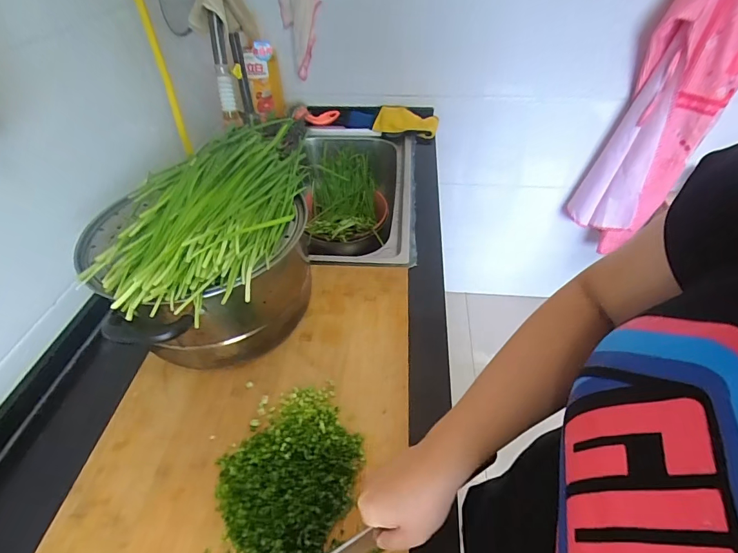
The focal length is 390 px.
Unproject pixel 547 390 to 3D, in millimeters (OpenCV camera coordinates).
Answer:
(139, 89, 306)

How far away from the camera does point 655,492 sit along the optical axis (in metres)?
0.163

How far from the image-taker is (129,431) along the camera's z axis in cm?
49.5

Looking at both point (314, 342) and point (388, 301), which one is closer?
point (314, 342)

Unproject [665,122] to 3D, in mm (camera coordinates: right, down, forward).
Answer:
(806, -420, 1066)

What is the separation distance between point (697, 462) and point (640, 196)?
126.0 cm

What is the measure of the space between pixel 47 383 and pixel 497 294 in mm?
1440

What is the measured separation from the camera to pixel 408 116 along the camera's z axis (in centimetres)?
116.3

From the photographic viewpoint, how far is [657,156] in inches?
43.83

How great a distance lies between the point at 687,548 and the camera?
14.5cm

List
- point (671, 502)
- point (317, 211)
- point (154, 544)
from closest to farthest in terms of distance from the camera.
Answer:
point (671, 502), point (154, 544), point (317, 211)

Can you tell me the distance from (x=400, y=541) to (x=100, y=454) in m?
0.384

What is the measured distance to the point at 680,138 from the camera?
3.585 feet

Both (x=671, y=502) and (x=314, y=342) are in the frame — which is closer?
(x=671, y=502)

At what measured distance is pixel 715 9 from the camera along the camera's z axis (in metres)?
0.905

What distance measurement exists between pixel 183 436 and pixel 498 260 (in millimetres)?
1279

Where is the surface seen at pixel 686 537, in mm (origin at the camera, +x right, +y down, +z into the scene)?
(119, 98, 147)

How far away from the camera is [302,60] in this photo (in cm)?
117.7

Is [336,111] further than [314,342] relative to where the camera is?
Yes

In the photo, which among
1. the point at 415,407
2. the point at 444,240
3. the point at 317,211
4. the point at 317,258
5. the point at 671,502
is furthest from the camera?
the point at 444,240

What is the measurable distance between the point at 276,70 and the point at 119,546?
3.619ft

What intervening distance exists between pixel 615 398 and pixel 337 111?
1120 millimetres

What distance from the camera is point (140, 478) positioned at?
1.497ft
